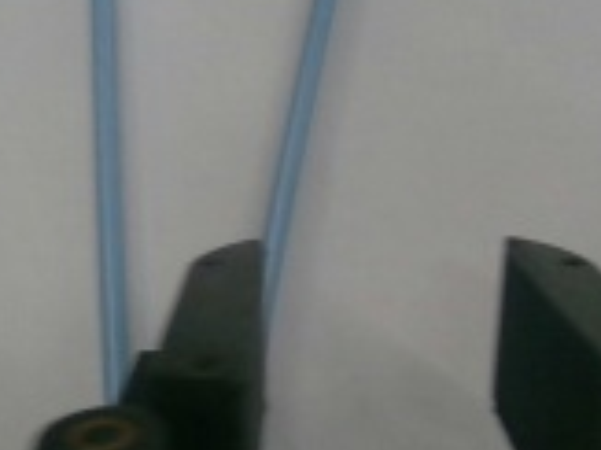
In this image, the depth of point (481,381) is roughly 14.0 cm.
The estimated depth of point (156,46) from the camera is 16.8 cm.
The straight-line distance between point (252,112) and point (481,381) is 6.8 cm.
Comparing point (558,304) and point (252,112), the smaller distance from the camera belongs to point (558,304).
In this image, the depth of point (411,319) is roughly 14.5 cm.
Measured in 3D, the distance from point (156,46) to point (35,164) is 3.5 cm.
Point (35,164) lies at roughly 16.1 cm from the camera.
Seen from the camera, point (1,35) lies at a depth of 17.2 cm.
